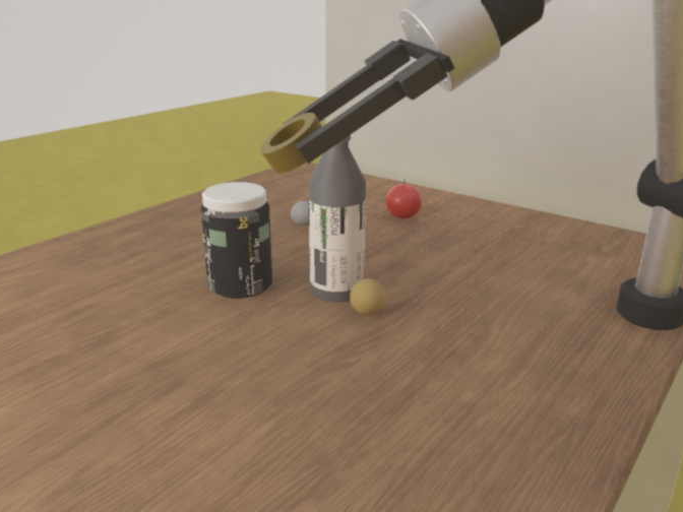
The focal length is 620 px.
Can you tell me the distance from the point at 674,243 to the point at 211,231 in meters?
0.52

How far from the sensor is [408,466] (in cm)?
51.0

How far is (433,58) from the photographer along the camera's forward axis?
420 millimetres

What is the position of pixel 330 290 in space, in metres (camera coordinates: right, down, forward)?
(-0.013, 0.042, 0.761)

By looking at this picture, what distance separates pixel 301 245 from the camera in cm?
93.3

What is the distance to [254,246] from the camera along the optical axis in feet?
2.46

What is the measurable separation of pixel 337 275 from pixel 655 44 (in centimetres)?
40.8

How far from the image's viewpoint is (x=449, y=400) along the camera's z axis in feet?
1.94

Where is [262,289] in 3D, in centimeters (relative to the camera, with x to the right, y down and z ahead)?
(-9.9, 4.1, 77.9)

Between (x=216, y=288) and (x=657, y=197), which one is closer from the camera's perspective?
(x=657, y=197)

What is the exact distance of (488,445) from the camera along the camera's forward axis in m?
0.53

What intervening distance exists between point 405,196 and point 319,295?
30.4 centimetres

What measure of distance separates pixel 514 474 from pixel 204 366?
31.7 cm

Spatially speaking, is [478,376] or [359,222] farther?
[359,222]

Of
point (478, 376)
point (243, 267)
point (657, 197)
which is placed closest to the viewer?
point (478, 376)

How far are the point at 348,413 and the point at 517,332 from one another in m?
0.24

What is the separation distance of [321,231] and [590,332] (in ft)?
1.07

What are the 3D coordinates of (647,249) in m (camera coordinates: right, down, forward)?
(0.343, -0.007, 0.705)

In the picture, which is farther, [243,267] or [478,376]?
[243,267]

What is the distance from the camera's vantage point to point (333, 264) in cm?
74.7

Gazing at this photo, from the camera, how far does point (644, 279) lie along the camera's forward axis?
71.5cm

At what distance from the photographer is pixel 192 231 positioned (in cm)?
98.2

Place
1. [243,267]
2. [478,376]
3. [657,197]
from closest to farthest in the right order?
[478,376], [657,197], [243,267]
